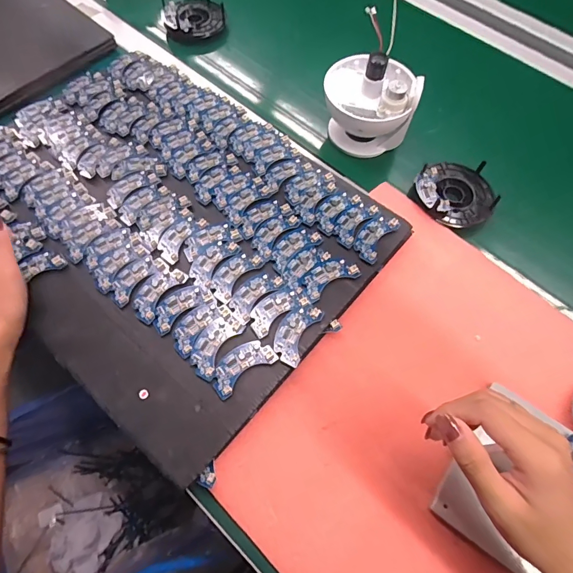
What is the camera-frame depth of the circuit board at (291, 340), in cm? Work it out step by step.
Edges: (311, 305), (282, 362)
True span across the line of sight: about 6.3 cm
Span in the image = sqrt((311 - 282)^2 + (362 - 305)^2) = 64 px
Focal length: about 390 px
Depth = focal length * true span / span in the image = 390 * 6.3 / 64 = 38.4 cm
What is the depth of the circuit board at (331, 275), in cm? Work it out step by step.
Edges: (306, 294), (356, 265)
True span across the line of sight: about 6.2 cm
Span in the image = sqrt((356 - 306)^2 + (294 - 265)^2) = 58 px
Depth = focal length * true span / span in the image = 390 * 6.2 / 58 = 41.7 cm
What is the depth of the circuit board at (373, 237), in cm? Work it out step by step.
Edges: (394, 217), (364, 261)
True span across the line of sight: about 6.1 cm
Span in the image = sqrt((394 - 364)^2 + (261 - 217)^2) = 53 px
Depth = focal length * true span / span in the image = 390 * 6.1 / 53 = 44.9 cm
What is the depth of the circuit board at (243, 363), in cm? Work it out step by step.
Edges: (214, 388), (269, 345)
True span across the line of sight: about 6.7 cm
Span in the image = sqrt((269 - 214)^2 + (388 - 345)^2) = 70 px
Depth = focal length * true span / span in the image = 390 * 6.7 / 70 = 37.3 cm
